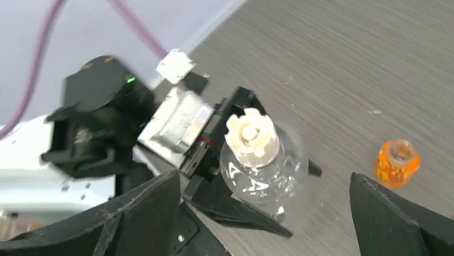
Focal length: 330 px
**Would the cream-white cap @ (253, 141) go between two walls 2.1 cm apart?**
No.

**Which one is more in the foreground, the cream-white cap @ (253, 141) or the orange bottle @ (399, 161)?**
The cream-white cap.

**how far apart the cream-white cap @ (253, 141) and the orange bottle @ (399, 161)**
13.8 in.

